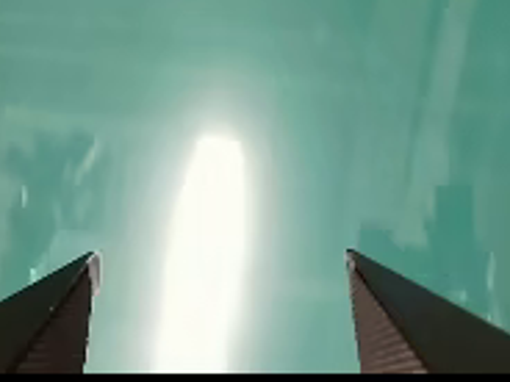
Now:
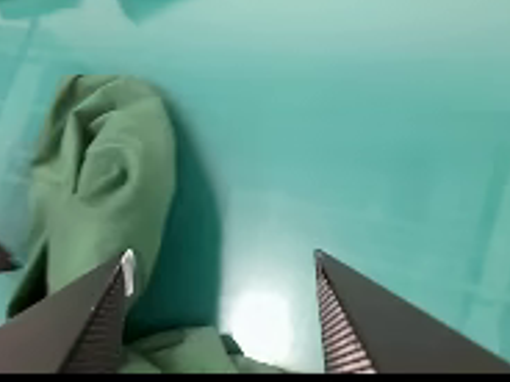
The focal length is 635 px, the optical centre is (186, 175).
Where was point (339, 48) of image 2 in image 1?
[222, 29]
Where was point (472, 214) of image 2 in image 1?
[387, 236]
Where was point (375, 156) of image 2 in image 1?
[276, 170]
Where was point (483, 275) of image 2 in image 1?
hidden
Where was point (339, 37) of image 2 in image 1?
[220, 14]
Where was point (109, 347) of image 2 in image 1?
on the gripper
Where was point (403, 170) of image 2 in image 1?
[308, 185]
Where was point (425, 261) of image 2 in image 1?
[339, 293]
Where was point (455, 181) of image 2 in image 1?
[366, 196]
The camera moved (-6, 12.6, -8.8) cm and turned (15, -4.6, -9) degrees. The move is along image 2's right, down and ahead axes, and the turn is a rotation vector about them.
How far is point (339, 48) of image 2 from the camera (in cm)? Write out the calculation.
Match in image 1: (222, 29)
Lens distortion: small
Without the rotation = (222, 29) rotated by (-15, 4.6, 9) degrees = (281, 208)
Disparity in y = 208 - 48 = 160 px
Pixels from centre = 208 - 175 = 33 px
Depth = (focal length × move down - pixels from centre × move ahead) / disparity = (635 × 12.6 - 33 × (-8.8)) / 160 = (8001 - (-290.4)) / 160 = 8291.4 / 160 = 51.8 cm
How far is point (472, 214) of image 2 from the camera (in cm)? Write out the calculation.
Match in image 1: (387, 236)
Lens distortion: small
Without the rotation = (387, 236) rotated by (-15, 4.6, 9) degrees = (434, 456)
Disparity in y = 456 - 214 = 242 px
Pixels from centre = 456 - 175 = 281 px
Depth = (focal length × move down - pixels from centre × move ahead) / disparity = (635 × 12.6 - 281 × (-8.8)) / 242 = (8001 - (-2472.8)) / 242 = 10473.8 / 242 = 43.3 cm
